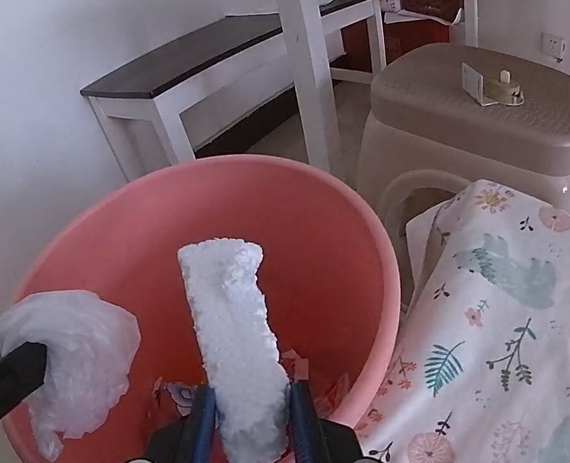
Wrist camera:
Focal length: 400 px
Question: Which is further off, the point at column 260, row 2 or the point at column 224, row 286?
(A) the point at column 224, row 286
(B) the point at column 260, row 2
Answer: (B) the point at column 260, row 2

Question: I'd like the distance from the camera to the point at column 228, row 75.
(A) 157.9 cm
(B) 36.8 cm
(C) 327.0 cm
(D) 76.3 cm
Answer: (D) 76.3 cm

Question: Which has more distance from the camera: the point at column 113, row 340 or the point at column 36, row 10?
(A) the point at column 113, row 340
(B) the point at column 36, row 10
Answer: (B) the point at column 36, row 10

Question: Ranking the point at column 15, row 239 and the point at column 563, row 356 by distance from the camera, which comes out farther?
(A) the point at column 15, row 239
(B) the point at column 563, row 356
Answer: (A) the point at column 15, row 239

